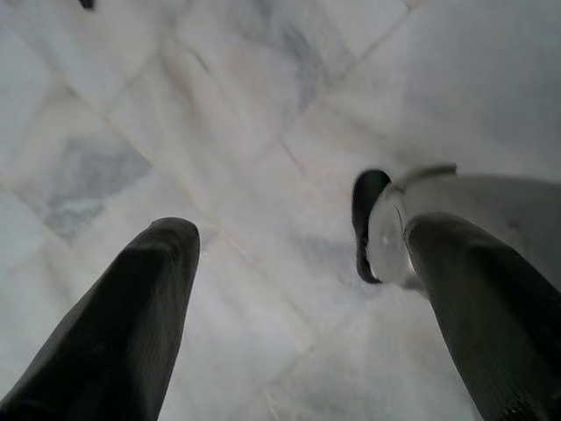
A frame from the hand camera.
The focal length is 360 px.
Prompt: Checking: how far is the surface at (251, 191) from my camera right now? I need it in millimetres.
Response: 639 mm from the camera.

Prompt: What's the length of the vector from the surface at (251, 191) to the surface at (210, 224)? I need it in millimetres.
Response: It's about 99 mm.

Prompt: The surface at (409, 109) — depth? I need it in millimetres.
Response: Its depth is about 584 mm.

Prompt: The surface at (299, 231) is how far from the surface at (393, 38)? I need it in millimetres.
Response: Roughly 355 mm in a straight line.

